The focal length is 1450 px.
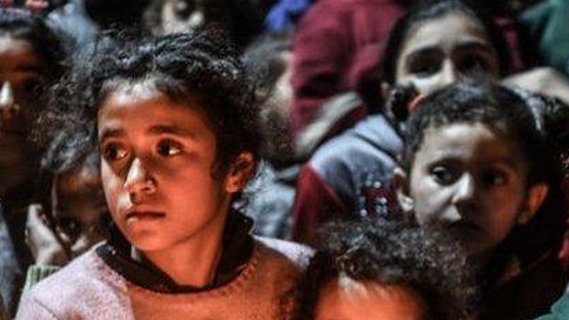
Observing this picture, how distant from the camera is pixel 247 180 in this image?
2.87 metres

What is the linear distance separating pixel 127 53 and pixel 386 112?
1136 mm

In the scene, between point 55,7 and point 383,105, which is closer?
point 383,105

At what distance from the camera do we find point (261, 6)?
5.36m

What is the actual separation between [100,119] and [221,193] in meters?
0.27

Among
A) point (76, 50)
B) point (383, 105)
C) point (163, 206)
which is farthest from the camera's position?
point (383, 105)

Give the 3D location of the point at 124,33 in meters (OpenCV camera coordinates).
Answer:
(-0.33, -0.26, 3.01)

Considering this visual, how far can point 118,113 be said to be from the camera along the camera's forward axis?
8.90ft

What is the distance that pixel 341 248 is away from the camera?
2.70 metres

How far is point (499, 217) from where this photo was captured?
3140mm

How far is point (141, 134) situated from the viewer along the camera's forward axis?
2.69 metres

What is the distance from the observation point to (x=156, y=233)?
8.73 feet

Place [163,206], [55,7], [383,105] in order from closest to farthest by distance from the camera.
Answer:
[163,206]
[383,105]
[55,7]

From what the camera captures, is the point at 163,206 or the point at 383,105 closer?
the point at 163,206

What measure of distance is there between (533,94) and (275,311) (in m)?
1.08

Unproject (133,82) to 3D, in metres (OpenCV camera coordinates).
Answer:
(-0.29, -0.15, 2.75)

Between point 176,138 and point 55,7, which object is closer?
point 176,138

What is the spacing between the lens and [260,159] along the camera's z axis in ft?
9.62

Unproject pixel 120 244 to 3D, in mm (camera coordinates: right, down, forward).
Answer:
(-315, 163, 2780)

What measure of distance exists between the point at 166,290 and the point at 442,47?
1.34 m

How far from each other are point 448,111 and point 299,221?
1.84 ft

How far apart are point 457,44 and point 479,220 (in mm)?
771

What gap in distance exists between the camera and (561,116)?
3.47m
